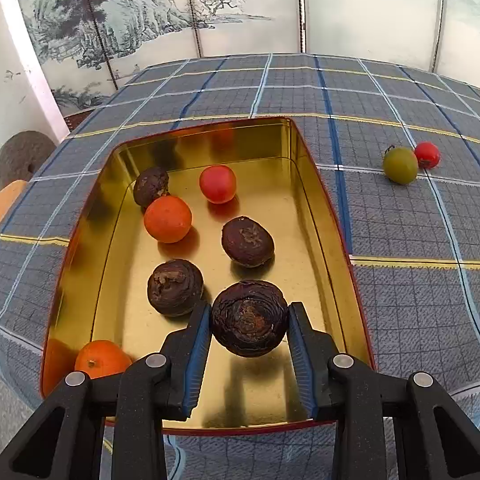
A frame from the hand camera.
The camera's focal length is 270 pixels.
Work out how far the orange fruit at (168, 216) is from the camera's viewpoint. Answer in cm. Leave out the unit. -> 20.0
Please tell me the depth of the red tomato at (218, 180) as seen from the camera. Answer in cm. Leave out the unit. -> 22.0
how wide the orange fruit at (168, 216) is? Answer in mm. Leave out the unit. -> 37
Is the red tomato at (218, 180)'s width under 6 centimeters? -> Yes.
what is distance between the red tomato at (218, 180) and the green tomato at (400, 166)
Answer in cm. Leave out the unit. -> 16.7
